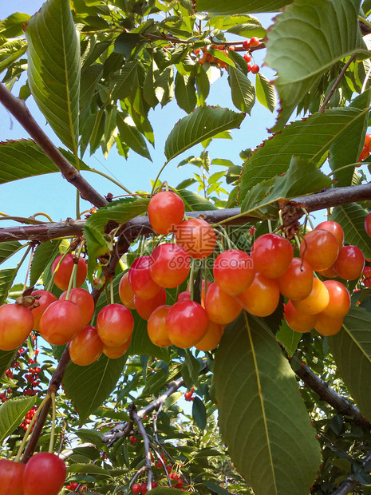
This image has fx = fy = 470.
To pick up the cherry at 186,323, how wide is it across? Answer: Around 2.0 cm
Quick check: the red cherry at 61,322 wider than 0.85 cm? Write 1 for yes and 0 for no. Answer: 1
How long is the cluster of cherries at 225,50 in reality? Answer: Around 10.4 cm
Could you estimate how far the red cherry at 61,322 is from the camera? Answer: Around 23.1 cm
